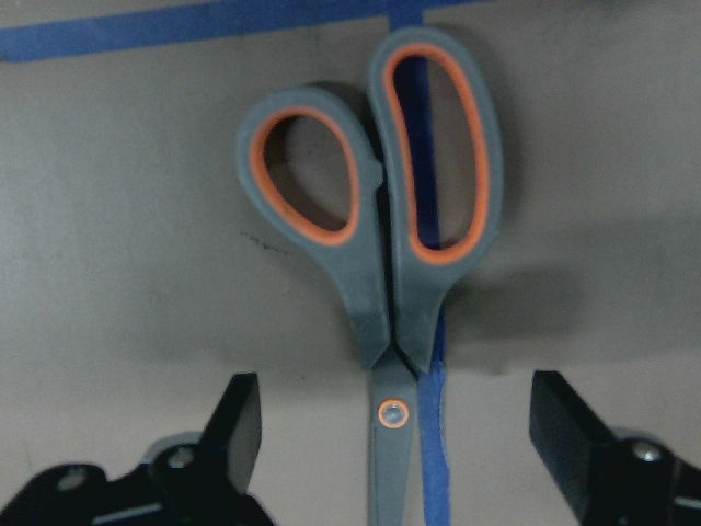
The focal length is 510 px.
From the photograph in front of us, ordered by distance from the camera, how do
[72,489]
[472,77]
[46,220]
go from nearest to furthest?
[72,489] → [472,77] → [46,220]

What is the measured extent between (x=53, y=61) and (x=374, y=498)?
0.179 metres

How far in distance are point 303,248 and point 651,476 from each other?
0.343 feet

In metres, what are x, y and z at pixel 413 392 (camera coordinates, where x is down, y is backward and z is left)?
(0.043, -0.168, -0.019)

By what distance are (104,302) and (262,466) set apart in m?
0.080

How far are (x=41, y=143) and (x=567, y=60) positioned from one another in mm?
167

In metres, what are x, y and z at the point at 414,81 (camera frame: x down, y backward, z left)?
(-0.055, -0.154, -0.018)

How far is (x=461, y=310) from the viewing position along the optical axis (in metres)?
0.169

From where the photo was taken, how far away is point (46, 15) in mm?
151

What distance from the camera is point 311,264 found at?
0.167 metres

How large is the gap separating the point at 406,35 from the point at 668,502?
12.7 centimetres

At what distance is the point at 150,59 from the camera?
0.154 m

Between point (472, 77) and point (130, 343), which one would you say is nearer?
point (472, 77)

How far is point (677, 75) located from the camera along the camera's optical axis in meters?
0.152

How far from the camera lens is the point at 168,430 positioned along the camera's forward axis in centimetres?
18.1

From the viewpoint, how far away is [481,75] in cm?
14.8

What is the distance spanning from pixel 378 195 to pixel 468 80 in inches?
1.66

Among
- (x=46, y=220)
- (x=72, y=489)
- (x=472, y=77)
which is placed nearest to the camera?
(x=72, y=489)

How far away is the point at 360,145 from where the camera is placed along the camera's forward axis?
0.487 ft

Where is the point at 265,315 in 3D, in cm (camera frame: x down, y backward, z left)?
(1.8, -16.9, 3.0)

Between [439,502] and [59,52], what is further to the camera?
[439,502]

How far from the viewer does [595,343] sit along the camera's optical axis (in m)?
0.169
